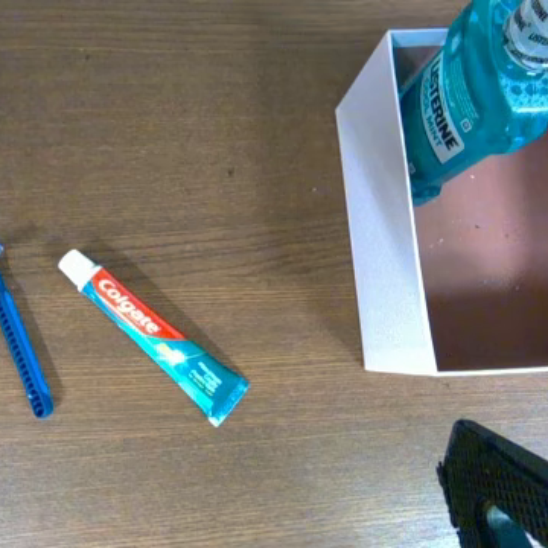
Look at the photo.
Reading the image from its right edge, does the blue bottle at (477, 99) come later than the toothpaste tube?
no
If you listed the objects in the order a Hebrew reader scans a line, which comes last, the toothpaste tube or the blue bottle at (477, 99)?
the toothpaste tube
